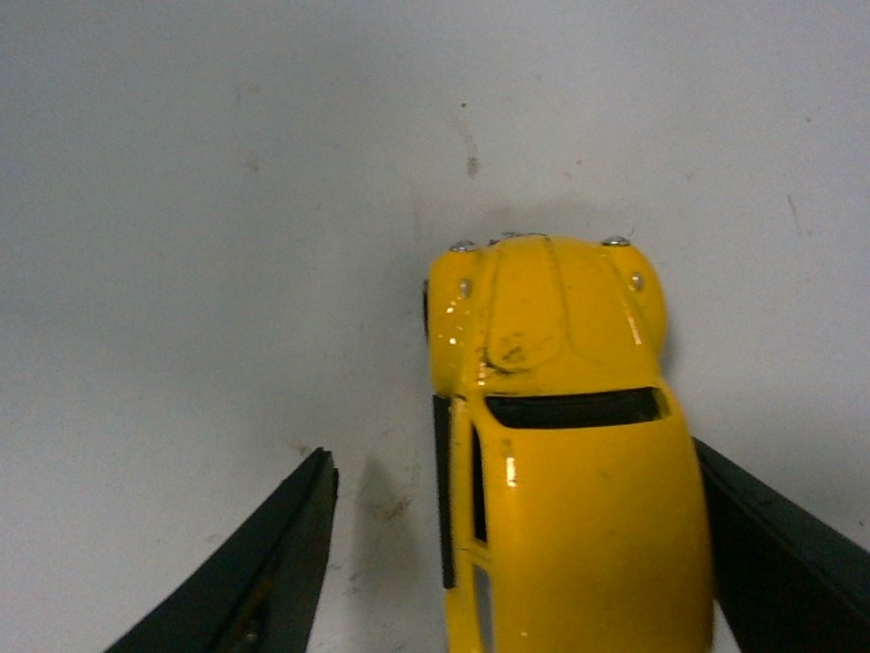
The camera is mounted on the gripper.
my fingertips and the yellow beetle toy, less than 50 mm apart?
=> yes
